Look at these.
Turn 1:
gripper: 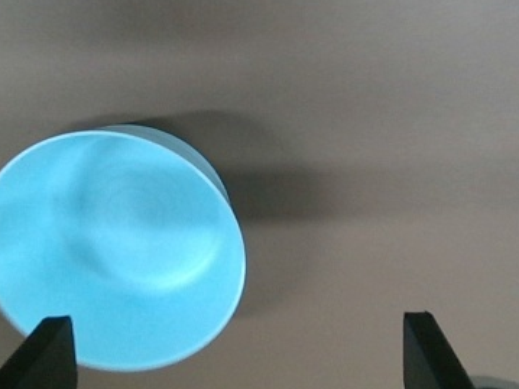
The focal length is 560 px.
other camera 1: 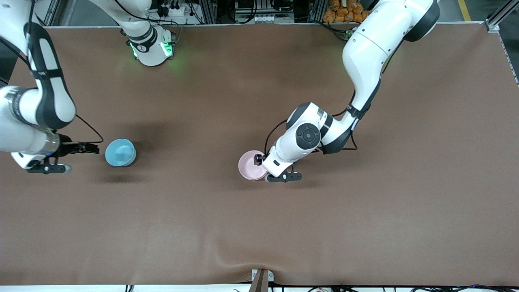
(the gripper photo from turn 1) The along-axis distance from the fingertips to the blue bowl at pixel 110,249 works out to 5 in.
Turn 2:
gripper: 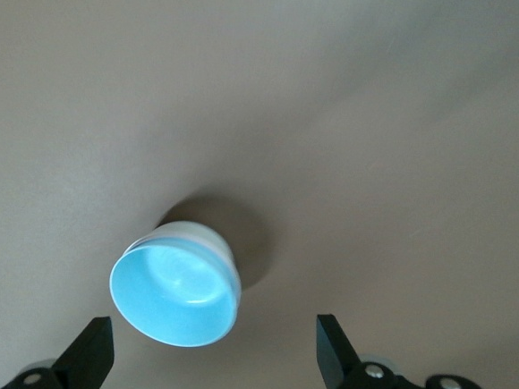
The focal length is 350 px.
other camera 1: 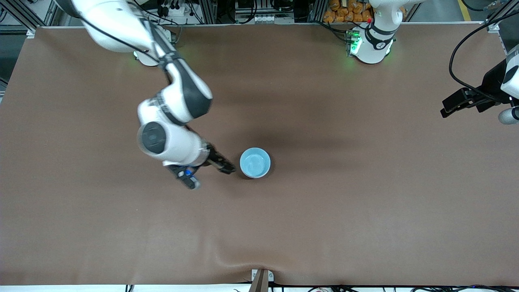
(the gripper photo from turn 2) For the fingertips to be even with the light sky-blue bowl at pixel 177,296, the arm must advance 7 in.
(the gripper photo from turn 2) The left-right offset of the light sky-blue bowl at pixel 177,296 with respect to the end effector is 2 in to the left.
